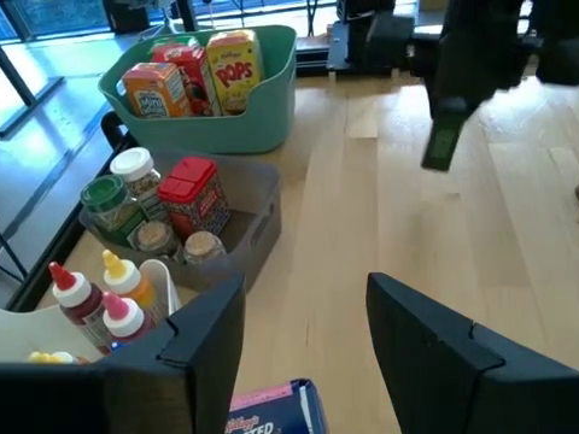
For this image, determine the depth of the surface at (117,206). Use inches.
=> 15.3
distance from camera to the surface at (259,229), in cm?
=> 39.6
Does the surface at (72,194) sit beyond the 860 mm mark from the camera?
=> Yes.
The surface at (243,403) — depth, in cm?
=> 21.4
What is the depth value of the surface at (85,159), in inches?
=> 83.4
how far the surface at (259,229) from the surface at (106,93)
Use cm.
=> 33.3
